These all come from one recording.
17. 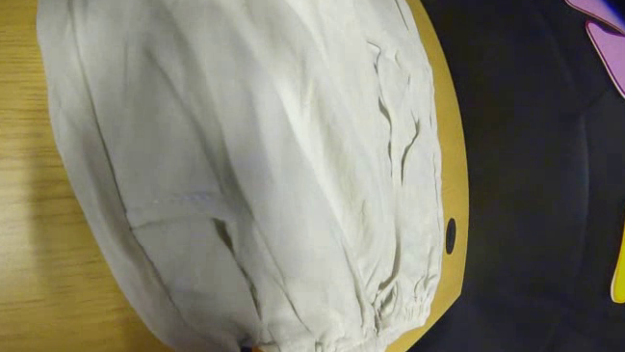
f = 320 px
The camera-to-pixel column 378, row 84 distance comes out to 253 millimetres.
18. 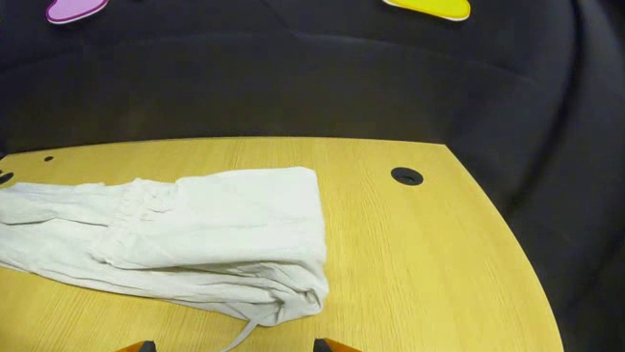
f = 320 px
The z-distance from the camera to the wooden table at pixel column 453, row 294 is 314 millimetres.
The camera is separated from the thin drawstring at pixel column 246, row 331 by 256 millimetres.
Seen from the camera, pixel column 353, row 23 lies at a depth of 452 millimetres.
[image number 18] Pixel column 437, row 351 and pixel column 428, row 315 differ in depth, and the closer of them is pixel column 437, row 351.
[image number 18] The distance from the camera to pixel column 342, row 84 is 546 millimetres.
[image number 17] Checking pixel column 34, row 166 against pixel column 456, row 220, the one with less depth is pixel column 34, row 166.
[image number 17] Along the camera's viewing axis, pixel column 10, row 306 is 59 millimetres out.
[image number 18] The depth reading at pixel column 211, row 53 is 468 millimetres.
